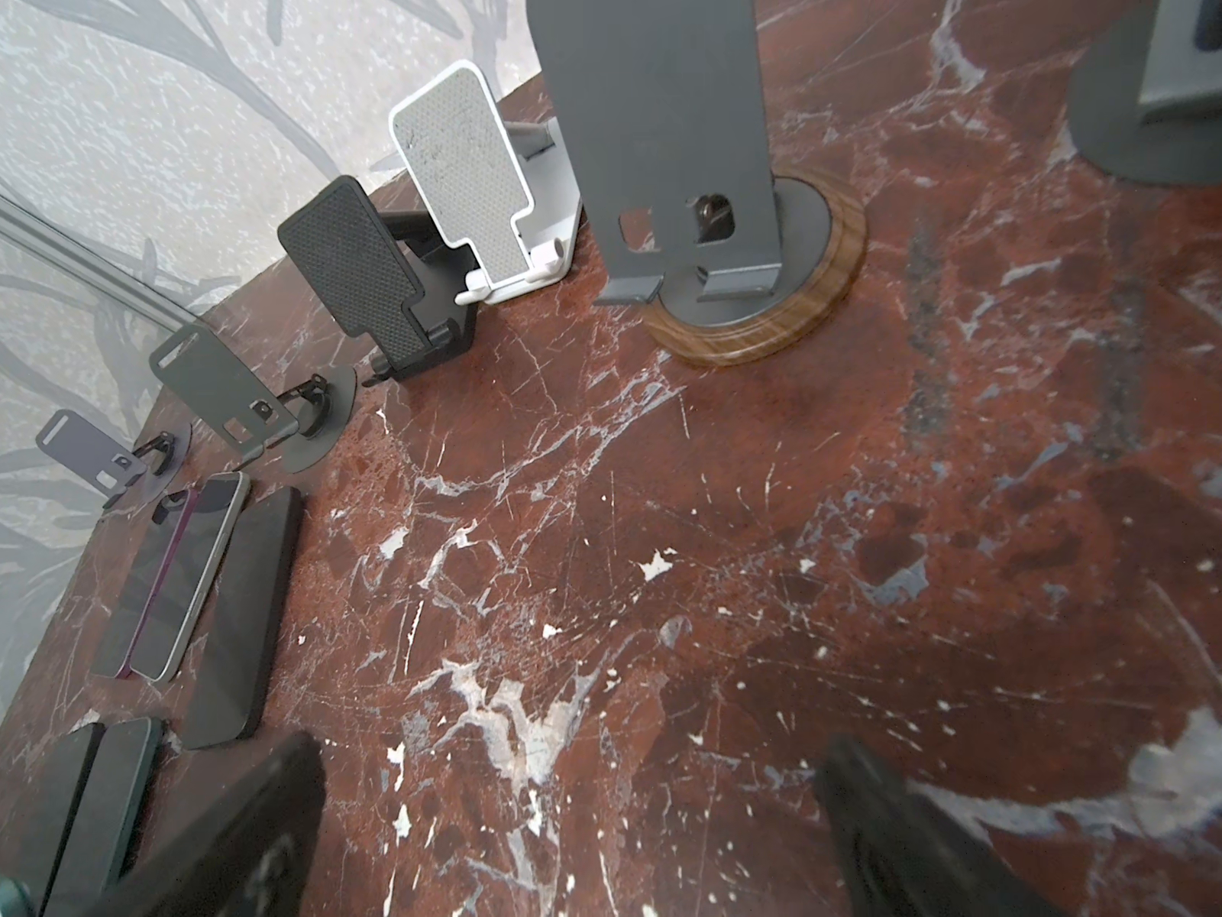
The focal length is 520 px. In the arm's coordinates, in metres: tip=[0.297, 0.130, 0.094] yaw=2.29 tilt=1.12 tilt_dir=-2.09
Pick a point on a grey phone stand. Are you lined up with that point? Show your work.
Grey phone stand: pixel (204, 374)
Spot straight below the gripper: (718, 773)
Error right in the picture ≈ -0.265 m
Error up in the picture ≈ 0.208 m
Picture right, in the arm's axes = (cos(yaw), sin(yaw)) = (cos(2.29), sin(2.29)) = (-0.659, 0.752)
Picture up, in the arm's axes = (-sin(yaw), cos(yaw)) = (-0.752, -0.659)
Move = error right × picture right + error up × picture up = -0.265 × (-0.659, 0.752) + 0.208 × (-0.752, -0.659) = (0.018, -0.336) m
New position = tip + move = (0.297, 0.130) + (0.018, -0.336) = (0.315, -0.206) m
Length of the move = √(0.018² + (-0.336)²) = 0.336 m
Lined up (within 0.02 m)? 0.336 ≥ 0.02, so no
